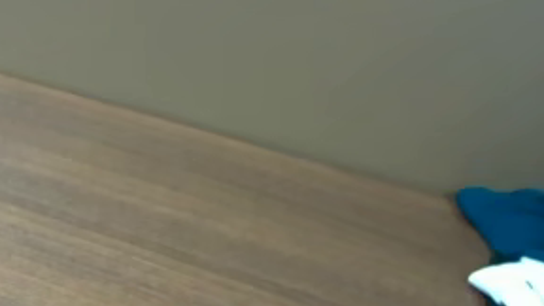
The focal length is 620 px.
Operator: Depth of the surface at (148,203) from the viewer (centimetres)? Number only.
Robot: 49.6
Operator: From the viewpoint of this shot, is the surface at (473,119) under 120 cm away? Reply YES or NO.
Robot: YES
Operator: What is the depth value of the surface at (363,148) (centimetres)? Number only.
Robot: 63.6
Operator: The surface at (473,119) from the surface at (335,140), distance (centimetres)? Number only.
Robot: 13.0
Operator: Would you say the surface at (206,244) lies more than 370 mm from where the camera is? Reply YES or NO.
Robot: YES
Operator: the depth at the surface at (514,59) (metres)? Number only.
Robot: 0.578
